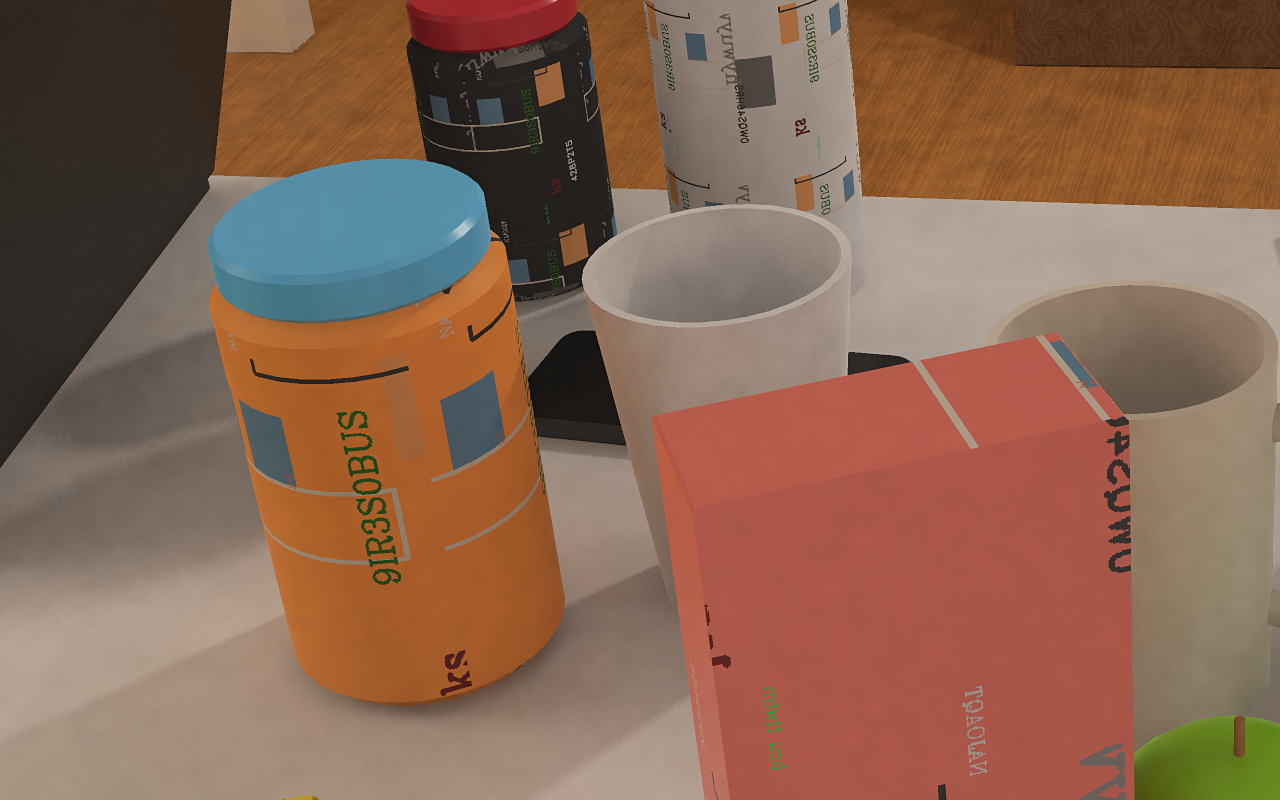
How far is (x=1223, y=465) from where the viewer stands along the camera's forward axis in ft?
1.86

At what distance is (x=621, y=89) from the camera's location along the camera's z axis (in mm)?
3106

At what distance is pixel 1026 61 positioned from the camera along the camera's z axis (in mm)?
2990

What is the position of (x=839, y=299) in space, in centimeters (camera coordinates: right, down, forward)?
(5.7, -2.9, 63.3)

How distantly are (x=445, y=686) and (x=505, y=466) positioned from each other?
7.1cm

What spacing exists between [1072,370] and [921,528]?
4.9 centimetres

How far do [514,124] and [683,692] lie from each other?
0.28 metres

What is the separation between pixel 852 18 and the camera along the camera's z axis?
10.623ft

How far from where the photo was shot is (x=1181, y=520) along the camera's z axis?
22.51 inches

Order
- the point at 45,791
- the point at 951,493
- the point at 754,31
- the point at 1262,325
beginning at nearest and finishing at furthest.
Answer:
the point at 951,493, the point at 1262,325, the point at 45,791, the point at 754,31

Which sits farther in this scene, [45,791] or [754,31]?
[754,31]

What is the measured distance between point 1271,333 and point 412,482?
0.24 metres

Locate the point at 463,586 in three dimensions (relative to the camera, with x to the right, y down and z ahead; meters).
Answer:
(-0.052, 0.055, 0.644)

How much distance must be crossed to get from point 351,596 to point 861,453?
0.810 ft

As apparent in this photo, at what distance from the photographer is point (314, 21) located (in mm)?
3523

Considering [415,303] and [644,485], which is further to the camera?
[644,485]

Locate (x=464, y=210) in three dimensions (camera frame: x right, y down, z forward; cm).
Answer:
(-4.9, -5.3, 61.9)

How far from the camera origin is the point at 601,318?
635mm

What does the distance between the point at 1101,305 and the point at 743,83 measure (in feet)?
0.73

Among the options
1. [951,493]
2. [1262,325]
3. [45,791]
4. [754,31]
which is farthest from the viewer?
[754,31]

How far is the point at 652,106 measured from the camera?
3.04 metres

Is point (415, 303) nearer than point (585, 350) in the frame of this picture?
Yes

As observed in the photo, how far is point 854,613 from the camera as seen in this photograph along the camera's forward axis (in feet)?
1.46
